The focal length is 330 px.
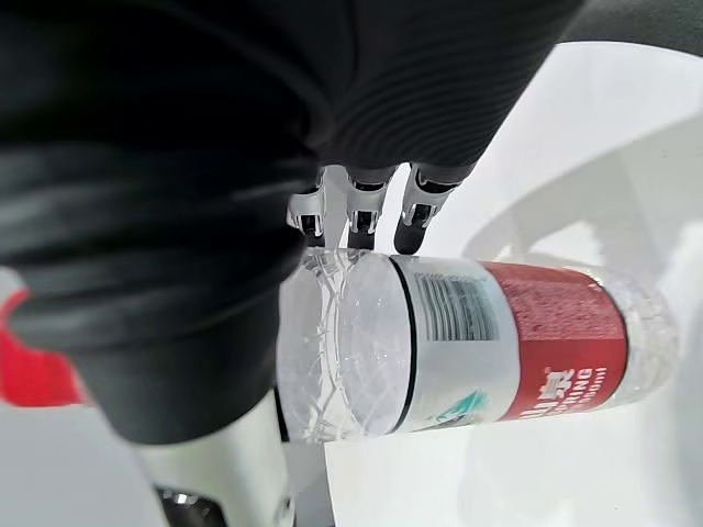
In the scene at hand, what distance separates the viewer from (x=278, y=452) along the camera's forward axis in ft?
0.266

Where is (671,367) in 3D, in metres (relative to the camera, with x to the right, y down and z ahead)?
(0.130, 0.035, 0.129)

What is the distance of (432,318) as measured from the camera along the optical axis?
10.3cm

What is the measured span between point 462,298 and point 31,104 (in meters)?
0.107

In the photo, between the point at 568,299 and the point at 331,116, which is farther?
the point at 568,299

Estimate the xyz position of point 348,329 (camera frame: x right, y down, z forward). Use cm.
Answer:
(0.2, 1.6, 9.9)

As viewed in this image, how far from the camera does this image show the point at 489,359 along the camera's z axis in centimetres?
10.5

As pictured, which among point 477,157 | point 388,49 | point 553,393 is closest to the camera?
point 388,49

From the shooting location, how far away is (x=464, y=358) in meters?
0.102

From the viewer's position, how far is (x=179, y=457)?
65mm

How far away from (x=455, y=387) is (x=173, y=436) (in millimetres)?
77

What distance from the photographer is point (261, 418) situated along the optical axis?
7.4cm

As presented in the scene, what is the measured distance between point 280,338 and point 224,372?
1.36 inches

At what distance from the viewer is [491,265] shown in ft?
0.427

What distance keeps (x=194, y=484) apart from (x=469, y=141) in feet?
0.311

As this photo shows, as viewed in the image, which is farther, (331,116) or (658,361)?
(658,361)

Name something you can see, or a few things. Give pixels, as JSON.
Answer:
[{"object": "plastic water bottle", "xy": [462, 328]}]

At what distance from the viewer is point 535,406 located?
11.6 cm
